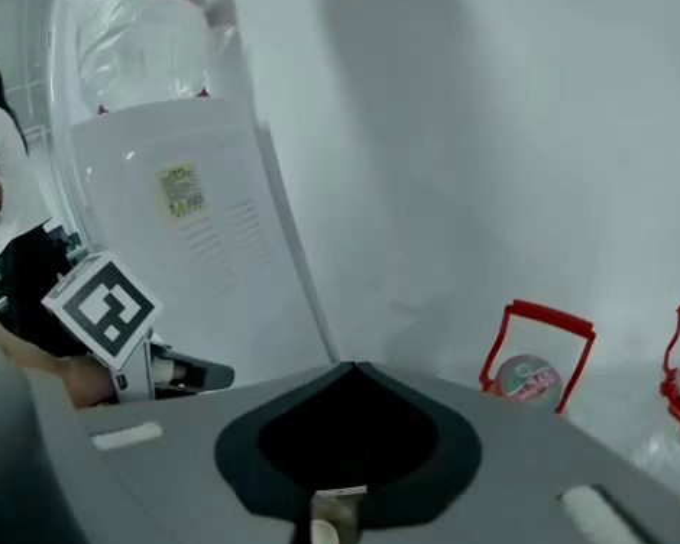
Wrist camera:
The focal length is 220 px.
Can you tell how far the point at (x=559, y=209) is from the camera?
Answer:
Around 19.5cm.
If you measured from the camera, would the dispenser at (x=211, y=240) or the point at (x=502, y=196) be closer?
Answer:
The point at (x=502, y=196).
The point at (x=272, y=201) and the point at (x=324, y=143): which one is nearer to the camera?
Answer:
The point at (x=324, y=143).
